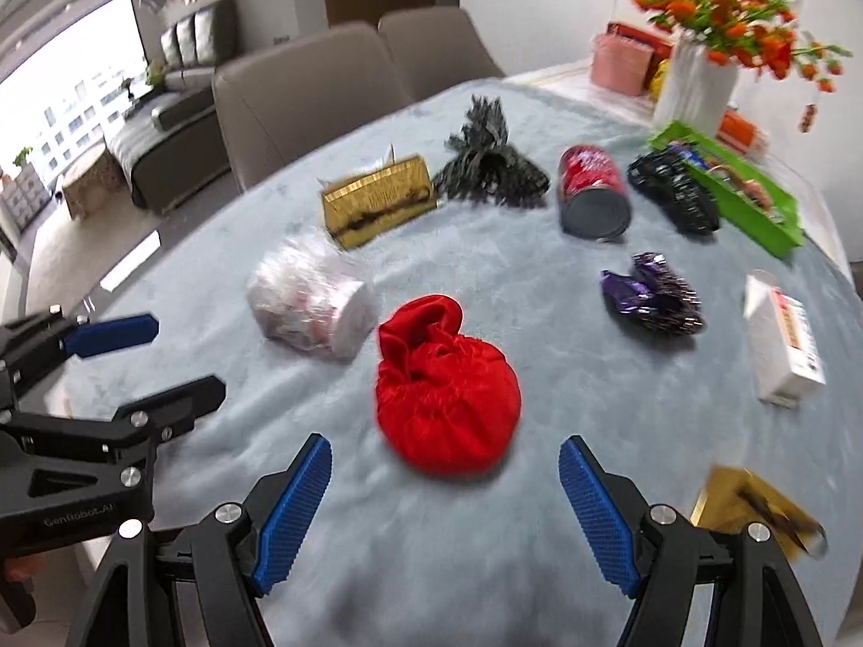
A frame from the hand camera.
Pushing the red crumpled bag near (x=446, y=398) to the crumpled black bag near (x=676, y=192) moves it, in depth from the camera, farther
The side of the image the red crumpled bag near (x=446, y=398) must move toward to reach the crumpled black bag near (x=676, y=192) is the right.
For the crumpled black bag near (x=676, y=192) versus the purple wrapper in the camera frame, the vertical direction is up.
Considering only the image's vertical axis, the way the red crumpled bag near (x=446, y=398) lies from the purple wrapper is down.
